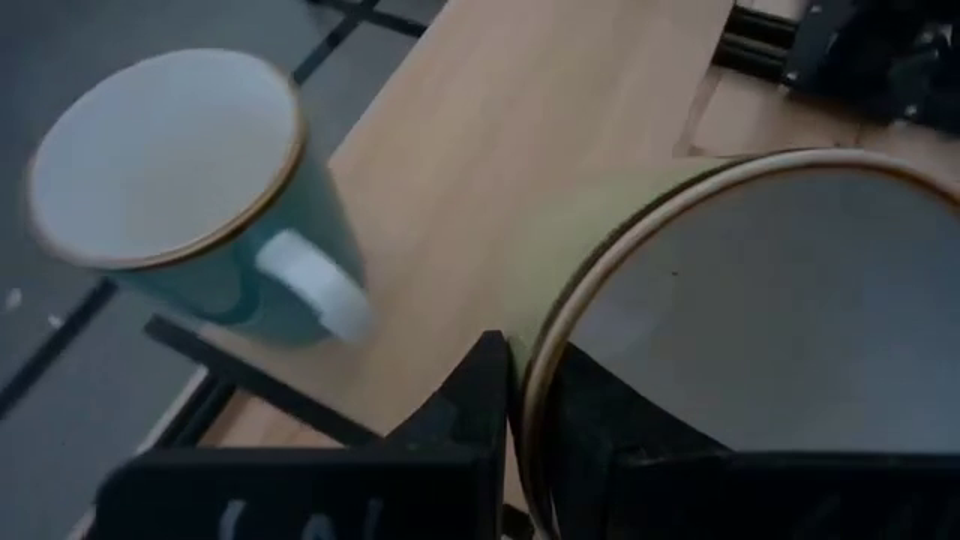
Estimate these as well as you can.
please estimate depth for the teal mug 0.149 metres
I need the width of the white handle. 0.016 metres
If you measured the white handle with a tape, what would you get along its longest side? 0.045 metres
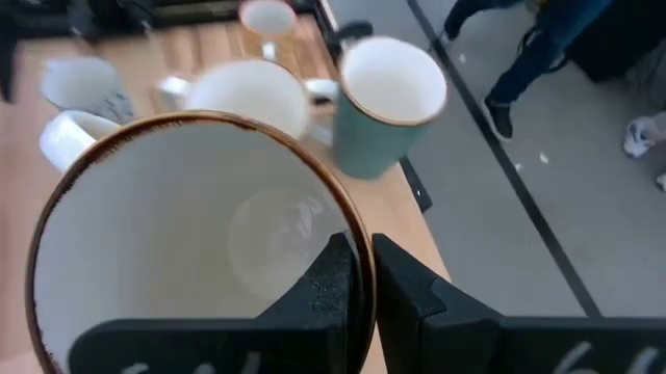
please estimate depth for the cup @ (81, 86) 0.427 metres
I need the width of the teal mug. 0.118 metres
